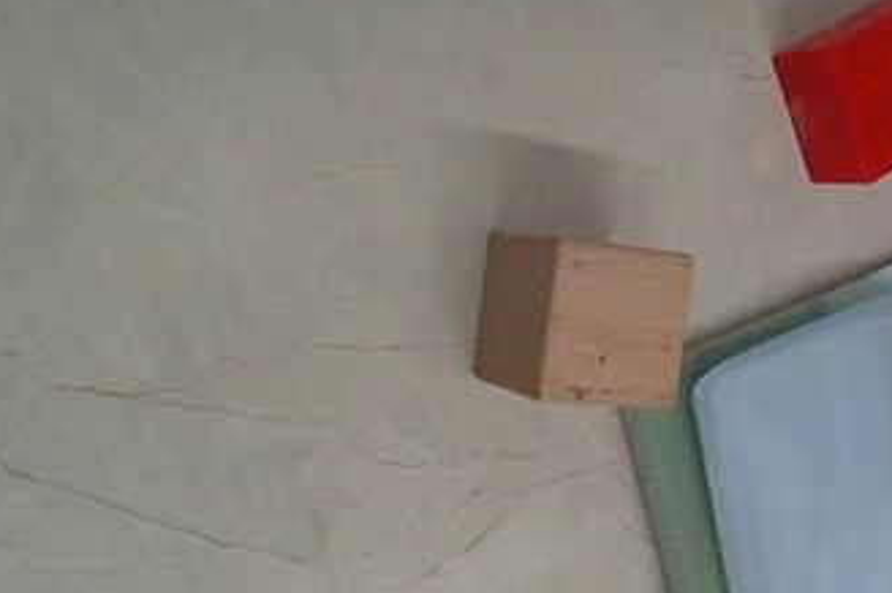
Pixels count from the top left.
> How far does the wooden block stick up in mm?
30 millimeters
